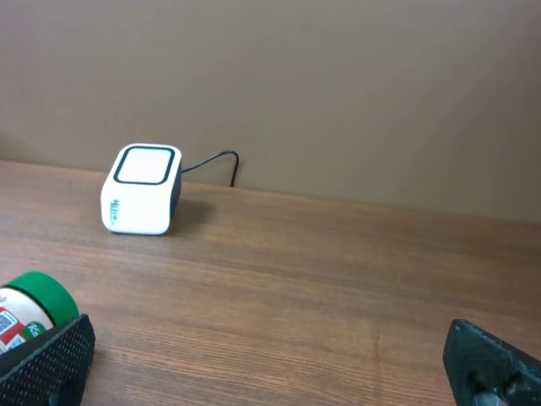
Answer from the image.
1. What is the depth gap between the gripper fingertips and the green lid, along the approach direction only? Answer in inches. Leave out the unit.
6.3
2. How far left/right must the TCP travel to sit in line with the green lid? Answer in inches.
left: 7.3
